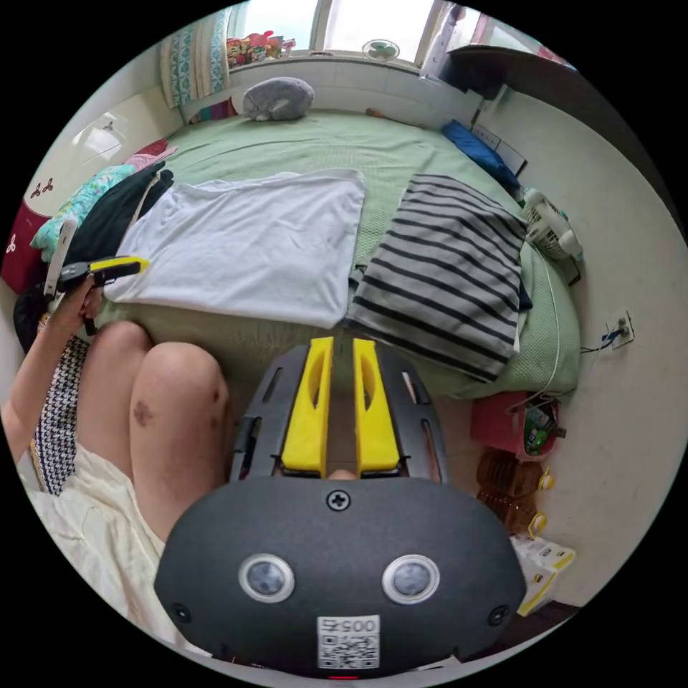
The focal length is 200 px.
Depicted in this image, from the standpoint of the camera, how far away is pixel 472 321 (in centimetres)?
25.7

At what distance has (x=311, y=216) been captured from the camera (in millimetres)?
304

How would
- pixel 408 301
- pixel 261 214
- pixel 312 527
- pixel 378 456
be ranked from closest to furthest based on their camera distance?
pixel 312 527 < pixel 378 456 < pixel 408 301 < pixel 261 214

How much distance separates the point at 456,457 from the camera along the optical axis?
0.667 metres

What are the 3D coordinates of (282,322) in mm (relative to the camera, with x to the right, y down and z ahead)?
(-86, -35, 259)

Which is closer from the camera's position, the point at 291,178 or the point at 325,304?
the point at 325,304

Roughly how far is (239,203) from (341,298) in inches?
12.54

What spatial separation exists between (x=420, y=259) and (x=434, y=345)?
0.127 m

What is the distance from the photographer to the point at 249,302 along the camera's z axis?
25.7 centimetres

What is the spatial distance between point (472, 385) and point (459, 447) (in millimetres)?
577

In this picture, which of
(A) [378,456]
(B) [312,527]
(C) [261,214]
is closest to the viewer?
(B) [312,527]

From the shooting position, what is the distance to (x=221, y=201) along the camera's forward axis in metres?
0.317

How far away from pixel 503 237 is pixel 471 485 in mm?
907

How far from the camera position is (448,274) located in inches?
10.08

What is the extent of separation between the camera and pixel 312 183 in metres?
0.330

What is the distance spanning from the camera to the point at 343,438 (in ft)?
2.144

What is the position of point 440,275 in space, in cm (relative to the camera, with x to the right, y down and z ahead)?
(13.5, -10.4, 25.7)

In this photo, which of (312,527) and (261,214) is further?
(261,214)

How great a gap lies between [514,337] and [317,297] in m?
0.317

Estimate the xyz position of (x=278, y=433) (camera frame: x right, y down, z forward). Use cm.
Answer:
(-2.5, 3.1, 6.7)

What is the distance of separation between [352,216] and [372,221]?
0.118ft

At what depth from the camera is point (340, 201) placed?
1.047 feet
